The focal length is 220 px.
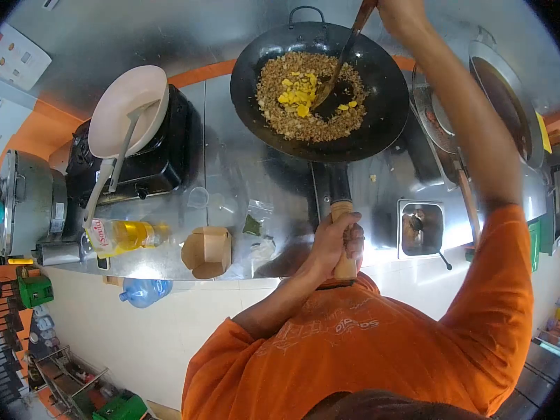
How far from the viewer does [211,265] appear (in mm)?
599

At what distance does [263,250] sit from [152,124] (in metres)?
0.443

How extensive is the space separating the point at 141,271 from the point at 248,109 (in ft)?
2.106

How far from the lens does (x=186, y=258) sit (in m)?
0.508

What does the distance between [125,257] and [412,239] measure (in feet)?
3.152

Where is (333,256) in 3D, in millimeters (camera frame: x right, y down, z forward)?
(81, 69, 310)

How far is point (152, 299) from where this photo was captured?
45.04 inches

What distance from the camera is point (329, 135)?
1.514 ft

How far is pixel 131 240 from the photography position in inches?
20.19

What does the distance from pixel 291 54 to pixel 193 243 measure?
1.840 feet

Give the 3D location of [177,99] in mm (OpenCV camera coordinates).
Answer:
(-320, -349, 556)

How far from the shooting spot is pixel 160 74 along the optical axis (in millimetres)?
404

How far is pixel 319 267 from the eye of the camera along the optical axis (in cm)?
31.4

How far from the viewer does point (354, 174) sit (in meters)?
0.657

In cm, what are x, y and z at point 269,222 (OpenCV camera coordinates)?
(-2.9, 3.6, 60.9)

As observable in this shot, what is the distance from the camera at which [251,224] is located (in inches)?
23.91
